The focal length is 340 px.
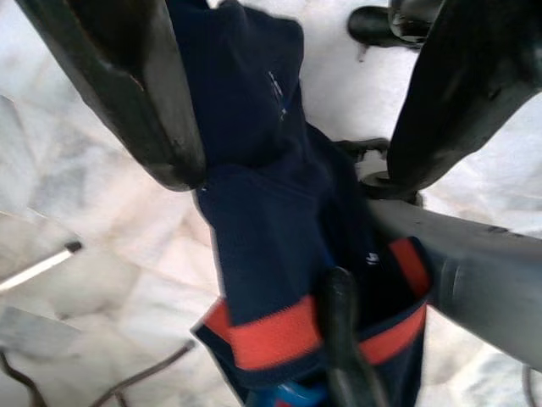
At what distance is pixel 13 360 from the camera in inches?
40.75

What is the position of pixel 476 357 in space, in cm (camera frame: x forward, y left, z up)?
(106.8, -65.5, -46.5)

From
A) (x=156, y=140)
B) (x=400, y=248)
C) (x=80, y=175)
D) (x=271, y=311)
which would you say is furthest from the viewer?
(x=80, y=175)

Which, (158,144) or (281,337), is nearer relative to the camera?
(158,144)

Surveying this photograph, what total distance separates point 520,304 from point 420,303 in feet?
0.266

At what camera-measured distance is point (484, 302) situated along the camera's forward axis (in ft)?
0.799

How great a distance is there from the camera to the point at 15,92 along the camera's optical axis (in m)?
0.747

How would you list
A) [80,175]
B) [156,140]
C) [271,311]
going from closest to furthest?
[156,140], [271,311], [80,175]

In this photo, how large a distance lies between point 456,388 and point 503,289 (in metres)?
1.131

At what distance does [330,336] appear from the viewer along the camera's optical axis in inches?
5.40

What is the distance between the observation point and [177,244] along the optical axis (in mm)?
891

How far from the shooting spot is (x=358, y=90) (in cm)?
71.8

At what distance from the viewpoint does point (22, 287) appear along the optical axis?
0.928m

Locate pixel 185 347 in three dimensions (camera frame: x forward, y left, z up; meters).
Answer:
(1.010, 0.251, -0.408)

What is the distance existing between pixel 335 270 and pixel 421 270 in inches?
4.74

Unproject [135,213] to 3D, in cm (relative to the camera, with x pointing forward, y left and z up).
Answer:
(84.9, 33.6, -0.7)

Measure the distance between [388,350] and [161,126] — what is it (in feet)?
0.544

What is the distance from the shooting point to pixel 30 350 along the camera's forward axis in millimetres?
1019

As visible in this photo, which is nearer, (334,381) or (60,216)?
(334,381)

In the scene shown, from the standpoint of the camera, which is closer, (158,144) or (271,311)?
(158,144)

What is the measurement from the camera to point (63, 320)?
975 mm

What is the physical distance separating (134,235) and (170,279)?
0.521 ft
